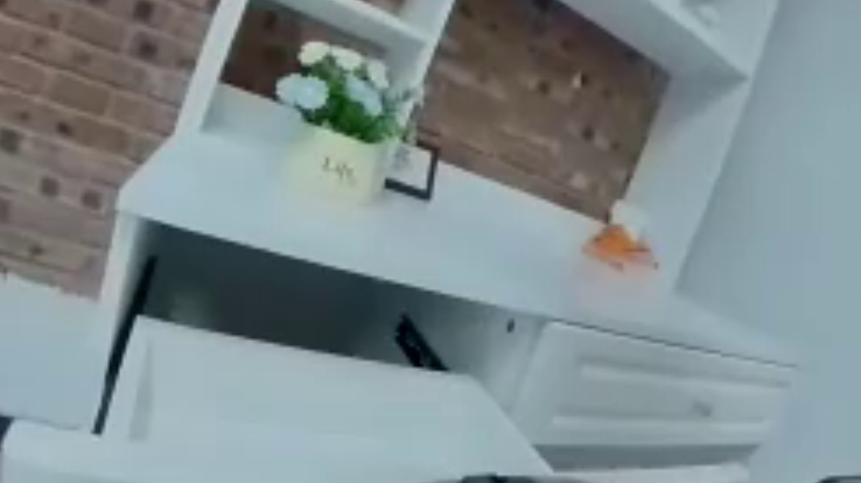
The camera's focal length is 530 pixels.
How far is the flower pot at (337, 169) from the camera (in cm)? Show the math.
True size ≈ 11.7 cm
Edges: (293, 156), (384, 180)
Size in pixels = √((384 − 293)² + (180 − 156)²) = 94 px
Distance = focal length × true size / size in pixels = 530 × 11.7 / 94 = 66.0 cm
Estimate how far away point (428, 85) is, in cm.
109.8
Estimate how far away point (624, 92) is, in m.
1.358
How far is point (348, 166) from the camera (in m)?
0.627
